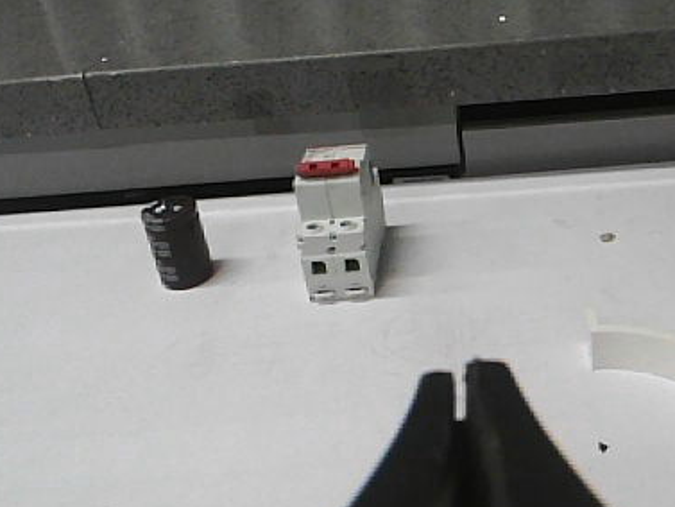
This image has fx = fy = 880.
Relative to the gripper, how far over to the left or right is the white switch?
left 6.8 centimetres
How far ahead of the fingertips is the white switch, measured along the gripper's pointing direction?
32.8 centimetres
